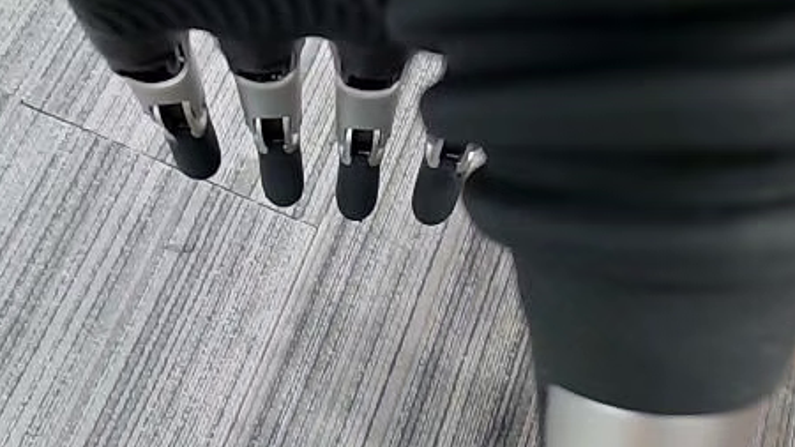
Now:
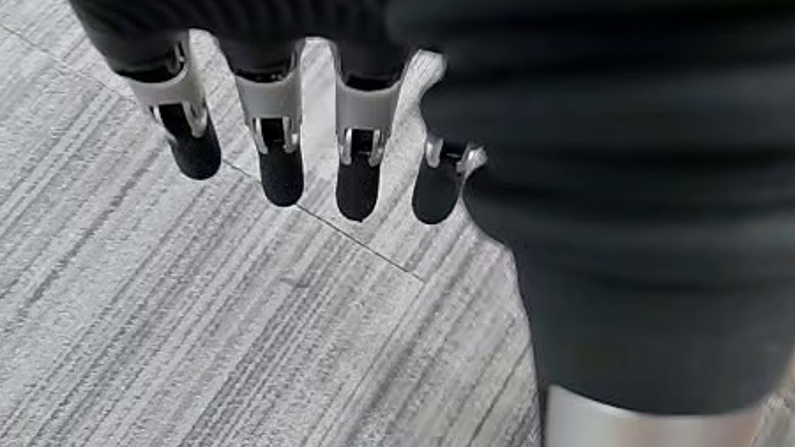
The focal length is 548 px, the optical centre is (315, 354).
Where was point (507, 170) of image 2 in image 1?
on the gripper
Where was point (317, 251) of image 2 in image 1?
[197, 211]
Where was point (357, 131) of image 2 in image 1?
on the gripper
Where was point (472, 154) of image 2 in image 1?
on the gripper
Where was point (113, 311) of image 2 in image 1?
out of view
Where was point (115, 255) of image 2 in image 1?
out of view
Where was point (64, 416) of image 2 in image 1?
out of view
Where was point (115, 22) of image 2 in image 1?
on the gripper
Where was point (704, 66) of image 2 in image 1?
on the gripper
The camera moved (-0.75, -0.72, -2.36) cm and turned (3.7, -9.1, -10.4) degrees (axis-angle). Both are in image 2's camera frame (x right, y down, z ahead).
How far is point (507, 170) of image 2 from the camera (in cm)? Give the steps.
Same point in image 1: it moves with the camera, so can't triangulate
Depth ≈ 5.9 cm
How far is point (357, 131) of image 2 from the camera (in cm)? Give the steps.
Same point in image 1: it moves with the camera, so can't triangulate
Depth ≈ 14.8 cm
